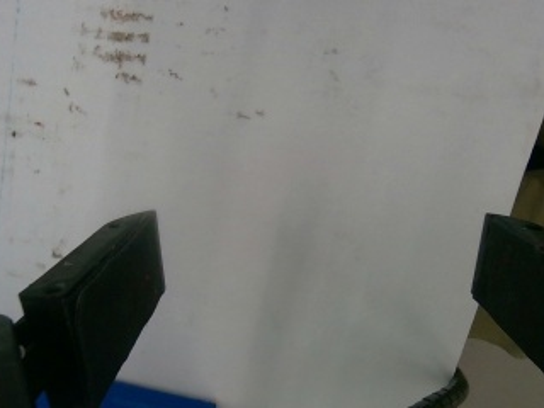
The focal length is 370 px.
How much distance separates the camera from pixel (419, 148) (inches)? Approximately 8.1 inches.
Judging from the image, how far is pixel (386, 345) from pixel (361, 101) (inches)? Approximately 5.8 inches.
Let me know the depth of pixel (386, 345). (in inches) Approximately 8.9 inches.
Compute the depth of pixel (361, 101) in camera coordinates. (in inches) Approximately 8.0 inches.
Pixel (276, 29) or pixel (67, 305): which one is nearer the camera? Pixel (67, 305).
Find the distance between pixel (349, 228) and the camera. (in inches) Approximately 8.5 inches.
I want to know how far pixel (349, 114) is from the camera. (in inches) Approximately 8.1 inches.
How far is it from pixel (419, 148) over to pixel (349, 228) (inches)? Approximately 2.4 inches.
